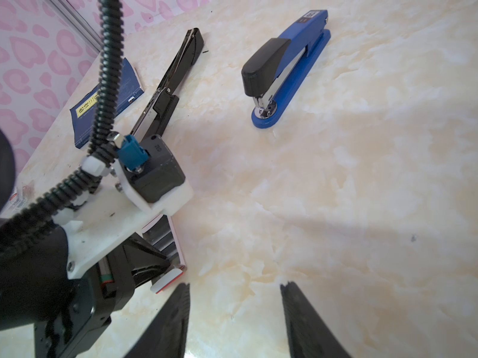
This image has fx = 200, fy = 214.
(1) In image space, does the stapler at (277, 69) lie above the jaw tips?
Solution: yes
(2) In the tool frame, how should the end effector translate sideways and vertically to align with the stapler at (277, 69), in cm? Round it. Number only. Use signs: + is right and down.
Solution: (5, -9)
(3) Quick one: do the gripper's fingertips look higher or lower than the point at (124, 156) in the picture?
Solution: lower
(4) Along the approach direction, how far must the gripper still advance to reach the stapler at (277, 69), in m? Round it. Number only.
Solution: 0.18
